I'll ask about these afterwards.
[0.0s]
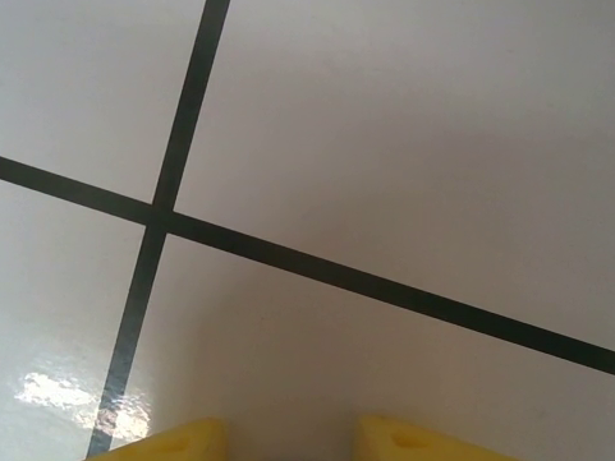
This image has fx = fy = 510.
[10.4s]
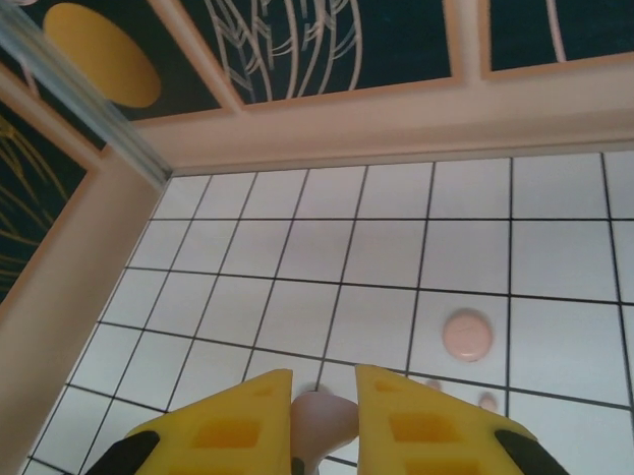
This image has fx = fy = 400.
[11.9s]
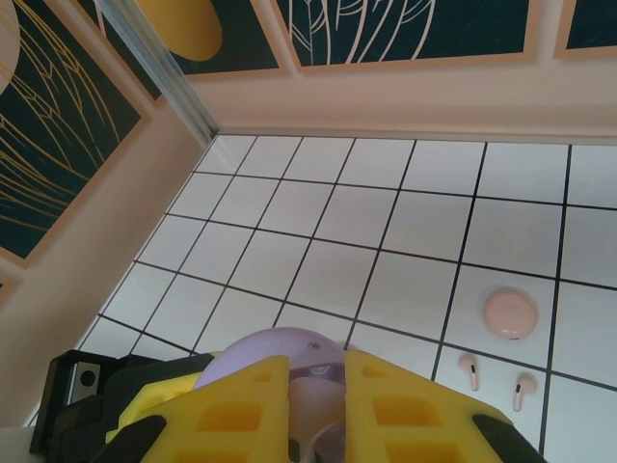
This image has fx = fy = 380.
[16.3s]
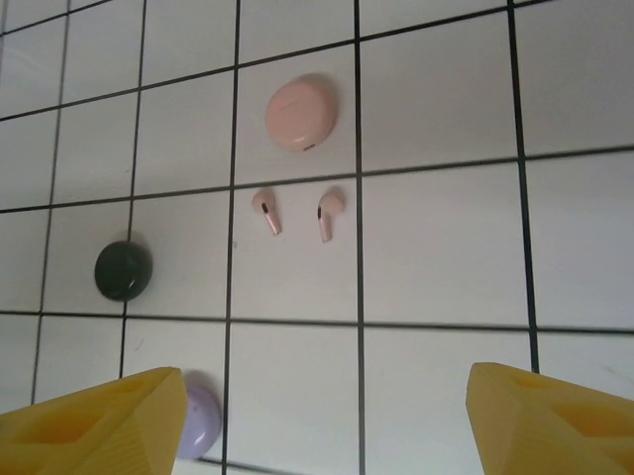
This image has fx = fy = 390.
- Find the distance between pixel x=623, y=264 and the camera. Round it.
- ~0.21 metres
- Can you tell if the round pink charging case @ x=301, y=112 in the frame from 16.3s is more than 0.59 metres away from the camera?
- nope
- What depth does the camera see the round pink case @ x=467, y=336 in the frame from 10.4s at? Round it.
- ~0.43 metres
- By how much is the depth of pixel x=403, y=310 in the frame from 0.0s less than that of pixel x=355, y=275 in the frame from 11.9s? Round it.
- 0.40 metres
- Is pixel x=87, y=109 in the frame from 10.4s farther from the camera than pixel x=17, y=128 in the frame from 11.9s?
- yep
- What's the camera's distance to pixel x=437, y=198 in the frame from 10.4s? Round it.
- ~0.54 metres
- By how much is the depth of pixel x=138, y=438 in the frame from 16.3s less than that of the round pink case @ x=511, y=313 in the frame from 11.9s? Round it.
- 0.32 metres
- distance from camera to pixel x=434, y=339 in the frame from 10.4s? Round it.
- ~0.44 metres
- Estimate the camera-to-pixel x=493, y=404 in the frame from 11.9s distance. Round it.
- ~0.36 metres
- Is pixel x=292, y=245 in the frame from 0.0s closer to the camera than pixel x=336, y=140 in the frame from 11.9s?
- yep
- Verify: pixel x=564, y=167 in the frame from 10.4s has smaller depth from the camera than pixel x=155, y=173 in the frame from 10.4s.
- yep
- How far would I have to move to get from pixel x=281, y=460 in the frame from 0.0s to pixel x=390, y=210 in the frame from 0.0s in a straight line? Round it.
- ~0.05 metres
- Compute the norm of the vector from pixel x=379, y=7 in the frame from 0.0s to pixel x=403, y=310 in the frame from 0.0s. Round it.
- ~0.05 metres
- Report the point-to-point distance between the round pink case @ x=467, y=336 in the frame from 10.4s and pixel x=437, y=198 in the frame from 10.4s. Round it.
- ~0.19 metres
